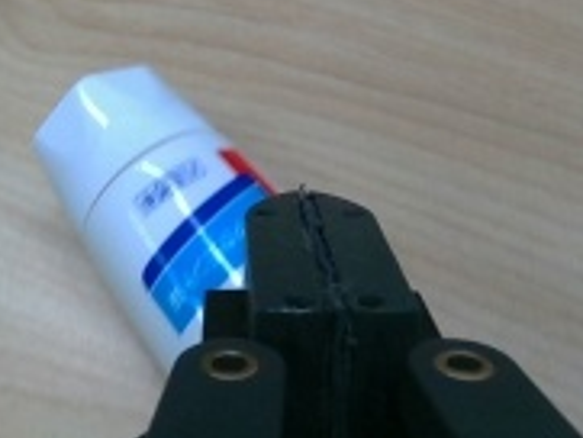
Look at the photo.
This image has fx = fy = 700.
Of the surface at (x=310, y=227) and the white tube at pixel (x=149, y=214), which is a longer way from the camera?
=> white tube at pixel (x=149, y=214)
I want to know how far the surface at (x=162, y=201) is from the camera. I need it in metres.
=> 0.145
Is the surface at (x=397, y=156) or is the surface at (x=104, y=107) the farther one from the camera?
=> surface at (x=397, y=156)
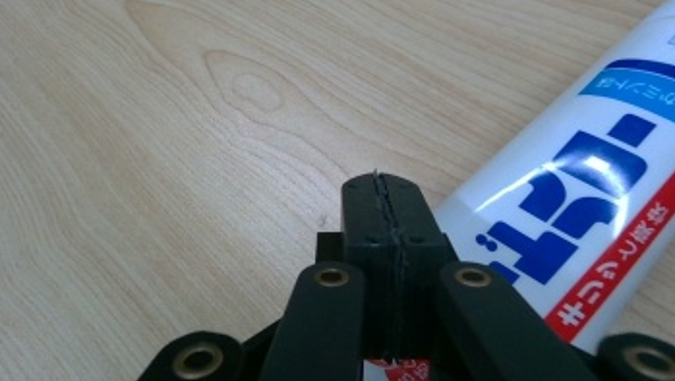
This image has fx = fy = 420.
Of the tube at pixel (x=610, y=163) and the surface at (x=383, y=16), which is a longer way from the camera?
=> surface at (x=383, y=16)
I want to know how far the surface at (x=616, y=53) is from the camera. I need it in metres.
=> 0.112
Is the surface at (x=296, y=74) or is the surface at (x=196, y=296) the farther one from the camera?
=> surface at (x=296, y=74)
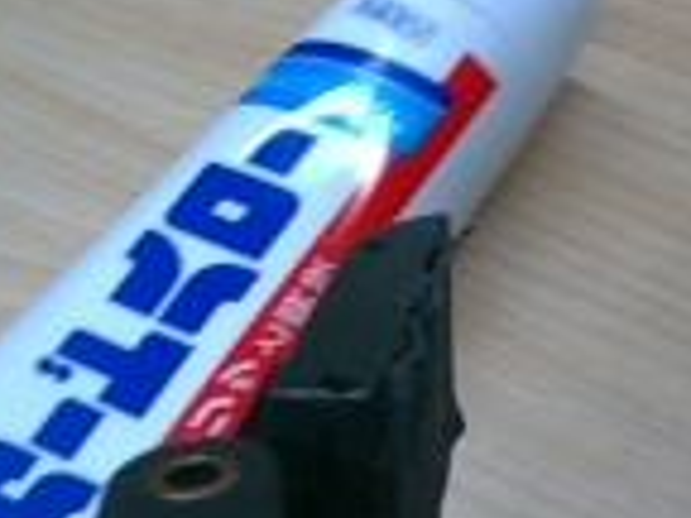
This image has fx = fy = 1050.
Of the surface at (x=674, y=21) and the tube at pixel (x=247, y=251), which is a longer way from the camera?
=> surface at (x=674, y=21)
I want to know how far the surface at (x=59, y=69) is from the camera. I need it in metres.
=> 0.222
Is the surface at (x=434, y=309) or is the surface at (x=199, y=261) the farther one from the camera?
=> surface at (x=199, y=261)
